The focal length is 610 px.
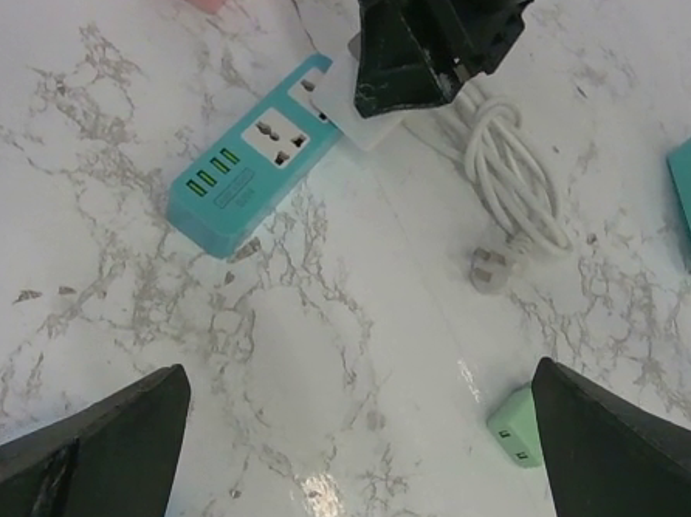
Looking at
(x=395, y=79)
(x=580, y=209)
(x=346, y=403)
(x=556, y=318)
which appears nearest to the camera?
(x=395, y=79)

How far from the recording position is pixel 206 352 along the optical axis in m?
0.357

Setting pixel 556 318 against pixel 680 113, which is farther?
pixel 680 113

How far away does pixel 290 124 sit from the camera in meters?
0.401

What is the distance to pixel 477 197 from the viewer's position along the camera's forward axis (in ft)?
1.536

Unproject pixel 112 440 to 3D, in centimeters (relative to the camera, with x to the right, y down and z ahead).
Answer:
(-4.0, 3.2, 10.4)

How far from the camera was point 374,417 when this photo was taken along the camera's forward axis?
373 millimetres

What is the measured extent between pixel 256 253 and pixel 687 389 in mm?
350

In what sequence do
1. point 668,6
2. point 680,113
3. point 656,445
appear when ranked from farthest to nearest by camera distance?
point 668,6 → point 680,113 → point 656,445

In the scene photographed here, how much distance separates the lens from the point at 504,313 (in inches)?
17.09

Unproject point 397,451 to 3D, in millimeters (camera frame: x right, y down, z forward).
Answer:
(32, 120, 369)

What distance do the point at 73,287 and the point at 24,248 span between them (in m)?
0.035

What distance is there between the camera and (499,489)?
38.0 cm

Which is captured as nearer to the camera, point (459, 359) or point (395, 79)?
point (395, 79)

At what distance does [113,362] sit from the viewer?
13.33 inches

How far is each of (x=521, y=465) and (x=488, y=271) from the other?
133 mm

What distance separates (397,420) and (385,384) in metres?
0.024

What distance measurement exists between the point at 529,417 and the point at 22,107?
0.368 m

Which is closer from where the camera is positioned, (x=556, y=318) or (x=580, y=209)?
(x=556, y=318)

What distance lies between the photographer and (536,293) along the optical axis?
1.478 feet

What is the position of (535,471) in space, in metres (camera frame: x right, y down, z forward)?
(0.127, 0.143, 0.393)

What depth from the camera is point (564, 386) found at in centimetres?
12.4

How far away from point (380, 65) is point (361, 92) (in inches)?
0.99
